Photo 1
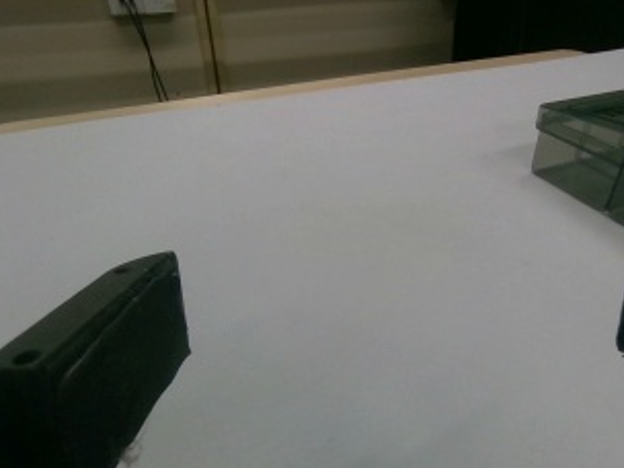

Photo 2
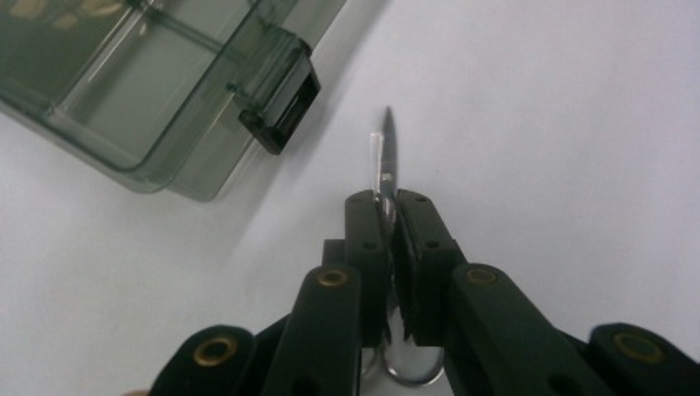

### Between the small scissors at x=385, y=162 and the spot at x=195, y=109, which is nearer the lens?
The spot at x=195, y=109

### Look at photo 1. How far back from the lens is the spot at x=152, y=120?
38.9 cm

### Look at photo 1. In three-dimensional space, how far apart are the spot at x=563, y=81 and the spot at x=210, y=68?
123.5 cm

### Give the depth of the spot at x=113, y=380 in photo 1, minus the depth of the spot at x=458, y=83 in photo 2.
-5.7 cm

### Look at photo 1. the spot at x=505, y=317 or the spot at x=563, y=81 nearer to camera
The spot at x=505, y=317

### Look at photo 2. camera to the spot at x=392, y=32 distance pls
12.9 cm

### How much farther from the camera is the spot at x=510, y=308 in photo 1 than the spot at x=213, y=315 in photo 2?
8.3 cm

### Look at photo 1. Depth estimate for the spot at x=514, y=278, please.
21.0 cm

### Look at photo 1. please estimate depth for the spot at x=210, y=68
148.5 cm

